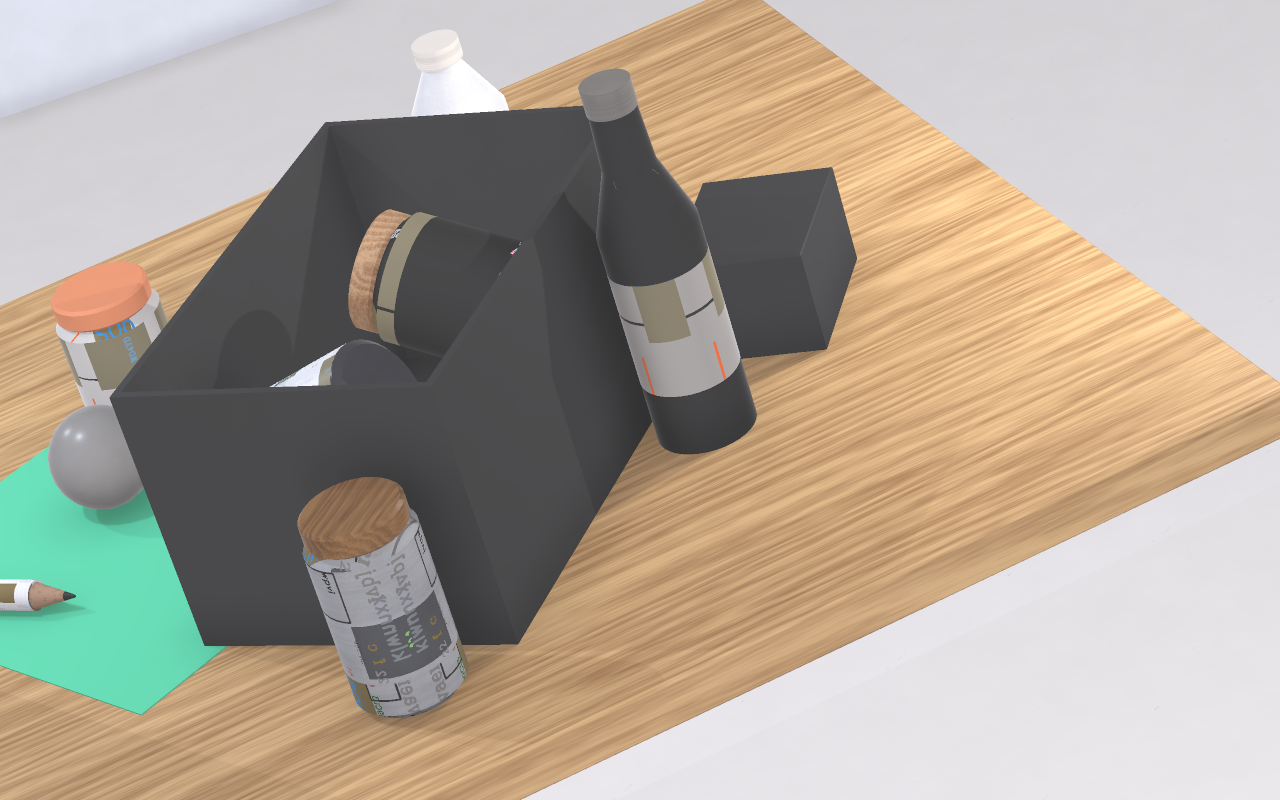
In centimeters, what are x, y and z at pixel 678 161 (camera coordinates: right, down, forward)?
(2.5, -15.6, 275.0)

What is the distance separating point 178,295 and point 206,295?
1.265 ft

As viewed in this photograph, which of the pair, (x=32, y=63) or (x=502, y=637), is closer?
(x=502, y=637)

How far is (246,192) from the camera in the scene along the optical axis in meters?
4.82

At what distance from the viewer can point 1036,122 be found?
446.3 cm

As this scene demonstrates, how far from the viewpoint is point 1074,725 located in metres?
3.53

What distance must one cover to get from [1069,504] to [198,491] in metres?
0.48

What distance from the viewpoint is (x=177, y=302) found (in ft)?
9.08

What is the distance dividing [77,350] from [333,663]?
34.8 cm

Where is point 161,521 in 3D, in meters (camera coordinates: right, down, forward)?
(-0.267, 0.068, 2.347)

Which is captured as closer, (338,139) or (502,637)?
(502,637)

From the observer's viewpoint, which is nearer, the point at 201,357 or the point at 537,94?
the point at 201,357

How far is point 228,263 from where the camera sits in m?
2.42

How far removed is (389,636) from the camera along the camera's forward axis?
2.24 metres

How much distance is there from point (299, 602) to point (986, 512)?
386mm

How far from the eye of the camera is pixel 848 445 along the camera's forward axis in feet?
7.85

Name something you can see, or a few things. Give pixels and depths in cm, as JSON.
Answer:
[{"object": "ball", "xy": [93, 459], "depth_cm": 251.4}]

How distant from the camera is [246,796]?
7.384ft
